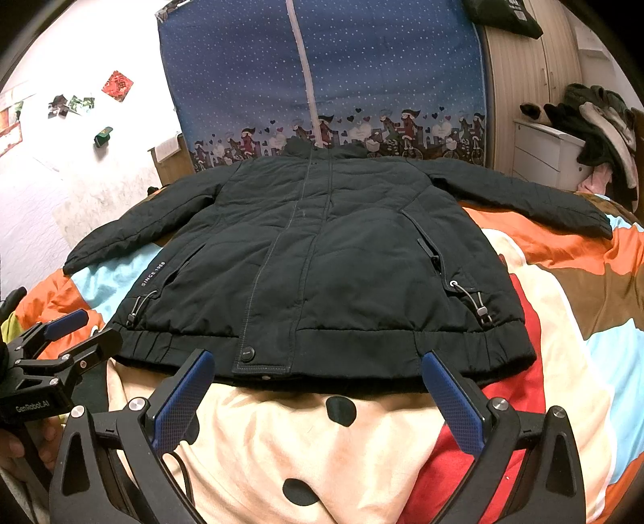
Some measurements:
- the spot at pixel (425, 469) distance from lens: 129 millimetres
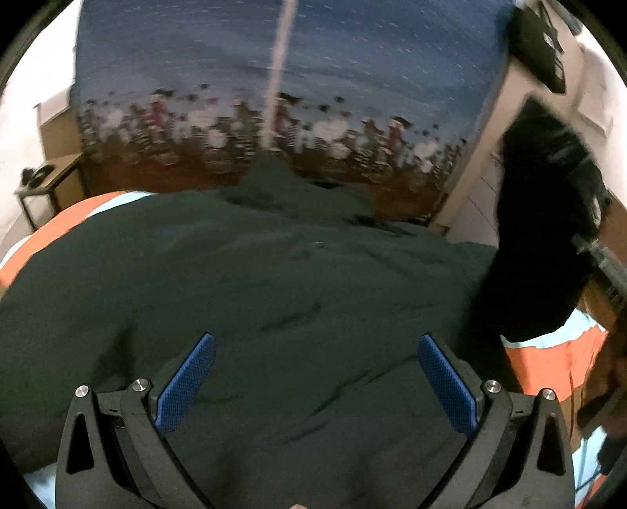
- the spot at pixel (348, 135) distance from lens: 632 millimetres
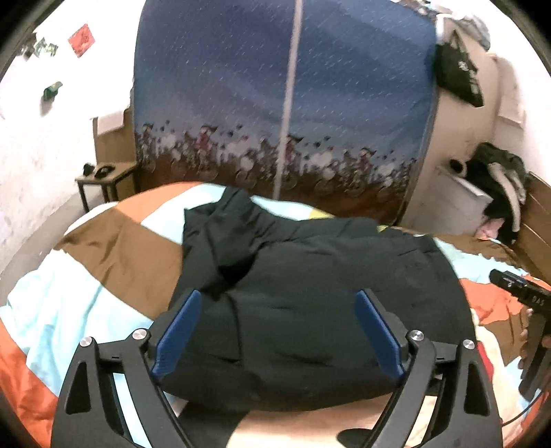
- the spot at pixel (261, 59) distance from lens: 654 millimetres
